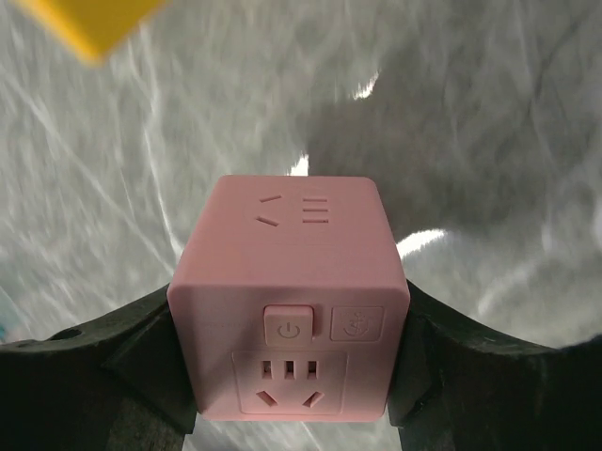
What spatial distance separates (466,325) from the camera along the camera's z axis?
0.083 m

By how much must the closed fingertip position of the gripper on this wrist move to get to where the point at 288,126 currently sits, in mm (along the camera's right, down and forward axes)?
(-3, -59, 3)

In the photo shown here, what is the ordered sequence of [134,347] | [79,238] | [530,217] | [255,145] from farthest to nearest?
[79,238] > [255,145] > [530,217] > [134,347]

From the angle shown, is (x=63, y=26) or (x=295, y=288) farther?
(x=63, y=26)

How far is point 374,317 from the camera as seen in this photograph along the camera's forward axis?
3.50 inches

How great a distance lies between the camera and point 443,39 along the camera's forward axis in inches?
4.39

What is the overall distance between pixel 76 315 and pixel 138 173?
27.9 centimetres

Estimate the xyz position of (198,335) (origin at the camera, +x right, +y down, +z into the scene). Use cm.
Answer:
(-2.8, 2.8, 9.3)

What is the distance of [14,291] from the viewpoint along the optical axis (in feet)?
1.516

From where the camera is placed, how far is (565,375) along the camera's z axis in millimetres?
40

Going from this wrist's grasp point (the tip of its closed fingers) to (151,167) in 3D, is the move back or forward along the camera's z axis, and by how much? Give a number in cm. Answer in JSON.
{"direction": "forward", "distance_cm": 5.7}

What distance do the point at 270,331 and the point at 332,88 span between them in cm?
9.0

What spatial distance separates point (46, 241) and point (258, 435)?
0.266m

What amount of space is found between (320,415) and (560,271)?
10.0 cm

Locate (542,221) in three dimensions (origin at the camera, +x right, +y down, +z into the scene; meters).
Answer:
(0.081, -0.001, 0.127)

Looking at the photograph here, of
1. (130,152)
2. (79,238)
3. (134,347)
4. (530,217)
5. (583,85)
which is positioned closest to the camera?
(134,347)

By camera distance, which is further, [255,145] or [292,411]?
[255,145]

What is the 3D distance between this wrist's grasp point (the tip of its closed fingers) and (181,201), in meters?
0.097

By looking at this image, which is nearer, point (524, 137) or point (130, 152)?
point (524, 137)

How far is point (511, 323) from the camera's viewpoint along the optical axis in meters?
0.155

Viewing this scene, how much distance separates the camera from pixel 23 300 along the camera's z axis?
468 mm

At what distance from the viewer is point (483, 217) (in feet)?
0.446

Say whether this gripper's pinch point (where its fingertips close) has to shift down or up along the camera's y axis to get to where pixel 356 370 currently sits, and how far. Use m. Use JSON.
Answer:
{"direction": "down", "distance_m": 0.021}

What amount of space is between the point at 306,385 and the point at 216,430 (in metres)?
0.360

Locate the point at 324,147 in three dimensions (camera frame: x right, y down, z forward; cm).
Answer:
(0.7, -3.1, 15.0)

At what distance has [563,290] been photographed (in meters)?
0.137

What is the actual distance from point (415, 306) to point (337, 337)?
0.022 metres
